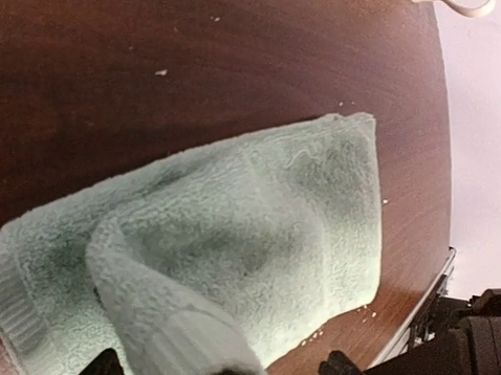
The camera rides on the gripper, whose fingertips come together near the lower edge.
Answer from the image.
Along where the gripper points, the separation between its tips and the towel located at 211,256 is 5.6 centimetres.
